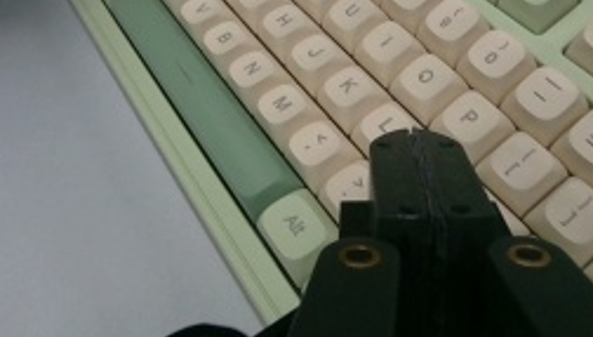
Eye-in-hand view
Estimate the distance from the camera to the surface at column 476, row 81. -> 0.143 m.
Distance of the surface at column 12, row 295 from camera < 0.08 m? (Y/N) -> N.
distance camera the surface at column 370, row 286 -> 0.064 m.
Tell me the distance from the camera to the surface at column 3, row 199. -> 0.210 m.
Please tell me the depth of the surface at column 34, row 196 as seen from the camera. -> 0.207 m.
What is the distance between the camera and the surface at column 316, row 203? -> 0.144 m.
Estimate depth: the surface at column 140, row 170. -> 0.199 m.
